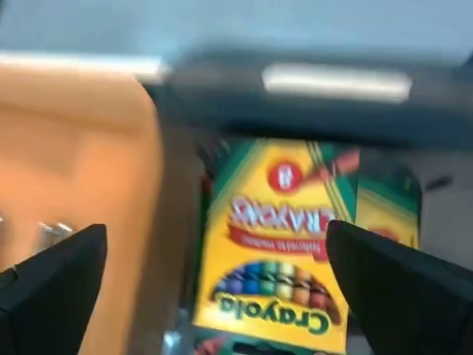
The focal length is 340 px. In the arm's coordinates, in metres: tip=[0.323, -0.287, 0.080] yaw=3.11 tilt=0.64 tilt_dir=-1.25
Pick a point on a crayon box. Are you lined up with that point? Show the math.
Crayon box: at (283, 253)
Where the gripper would land, going straight down: (246, 250)
Offset right in the picture ~ 0.017 m
Offset up in the picture ~ -0.002 m
Picture right, in the arm's axes = (cos(yaw), sin(yaw)) = (cos(3.11), sin(3.11)) = (-1.000, 0.032)
Picture up, in the arm's axes = (-sin(yaw), cos(yaw)) = (-0.032, -1.000)
Move = offset right * picture right + offset up * picture up = 0.017 * (-1.000, 0.032) + (-0.002) * (-0.032, -1.000) = (-0.017, 0.003) m
New position = tip + move = (0.323, -0.287) + (-0.017, 0.003) = (0.306, -0.284) m
Distance to move = sqrt((-0.017)**2 + 0.003**2) = 0.017 m
Lined up (within 0.02 m)? 0.017 < 0.02, so yes
